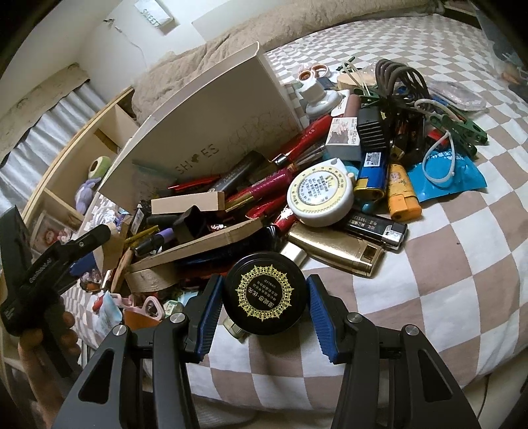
- Tell me if the gold lighter would slide into a 1 cm opening without touching the sides.
(a) Yes
(b) No
- b
- How far away does the gold lighter sit from the point where this was shot?
(a) 12.5 cm
(b) 6.4 cm
- a
- distance from camera to the black round tin?
(a) 2.8 cm
(b) 10.7 cm
(c) 4.4 cm
(d) 6.9 cm
- b
